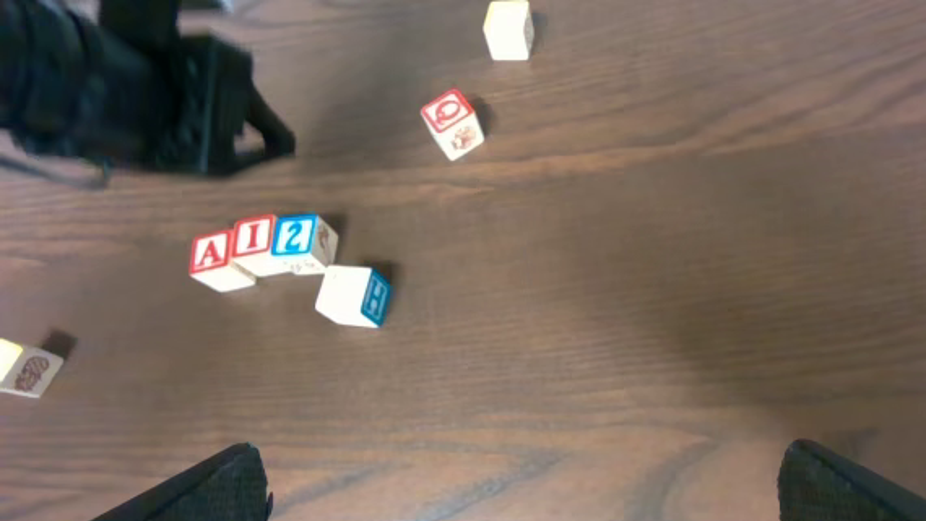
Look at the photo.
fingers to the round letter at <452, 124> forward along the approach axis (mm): 299
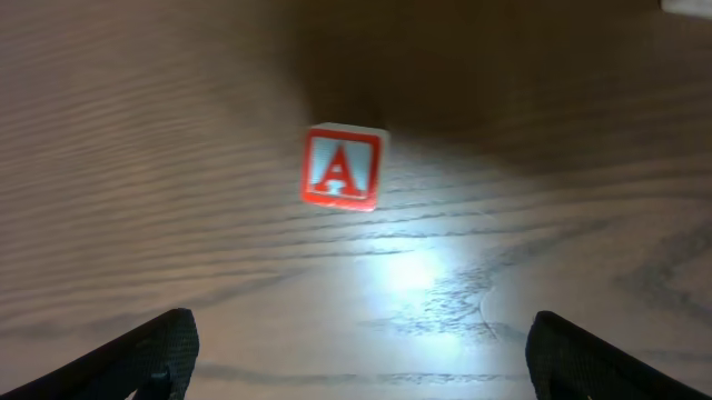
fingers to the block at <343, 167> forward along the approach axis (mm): 60
